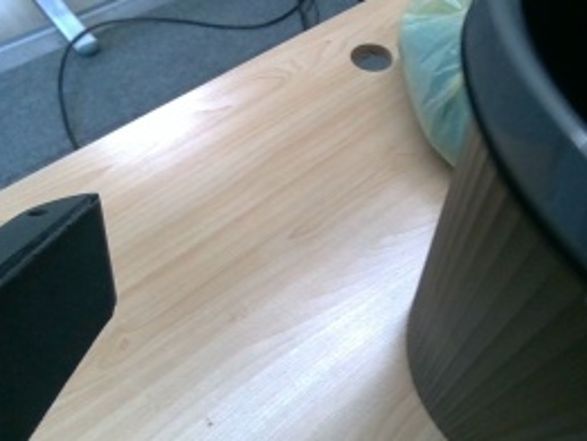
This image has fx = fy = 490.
How far is the spot at (493, 5) from the spot at (289, 372)? Answer in mm. Tell me briefly.
Answer:
Straight line: 287 mm.
the spot at (266, 169) further from lens than the spot at (91, 59)
Answer:
no
farther from camera: the spot at (289, 372) or the spot at (48, 3)? Tell me briefly.
Answer:
The spot at (48, 3), I'd say.
What's the range from the camera to the spot at (205, 257)? Answer in mm. Tell me briefly.
Answer:
About 419 mm from the camera.
